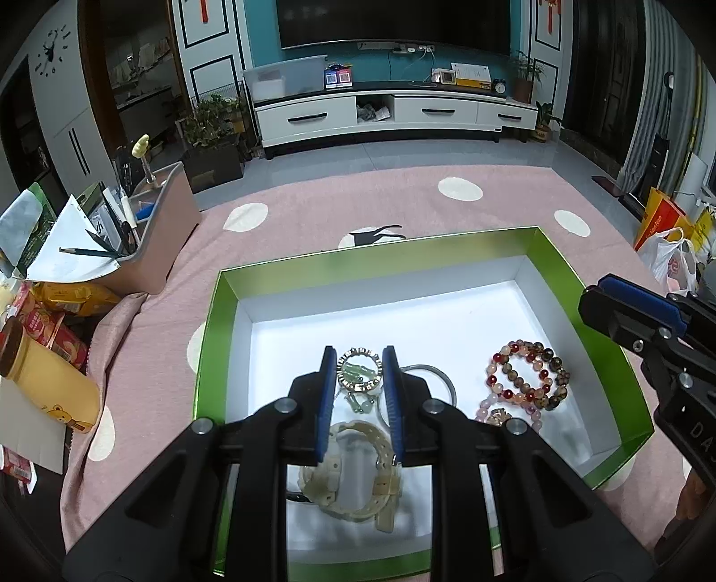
Q1. Please tell me the depth of pixel 393,137 as seen from the camera.
(a) 290.9 cm
(b) 524.2 cm
(c) 944.7 cm
(d) 161.4 cm
A1. (d)

Q2. Please tell me the depth of pixel 400,356 as seen from the camera.
(a) 21.5 cm
(b) 42.9 cm
(c) 85.8 cm
A2. (a)

Q3. Please tell me the depth of pixel 476,331 as seen from the camera.
(a) 91.6 cm
(b) 45.3 cm
(c) 22.4 cm
(d) 11.1 cm
A3. (c)

Q4. Please tell me the depth of pixel 383,461 as seen from the camera.
(a) 7.5 cm
(b) 60.0 cm
(c) 30.0 cm
(d) 15.0 cm
A4. (d)

Q5. Please tell me the depth of pixel 270,253 as seen from the camera.
(a) 18.7 cm
(b) 31.0 cm
A5. (b)

Q6. Please tell me the depth of pixel 347,104 as seen from the camera.
(a) 53.2 cm
(b) 137.9 cm
(c) 85.6 cm
A6. (b)

Q7. Estimate the distance that separates pixel 383,461 and pixel 347,104.
(a) 170.1 cm
(b) 87.5 cm
A7. (a)

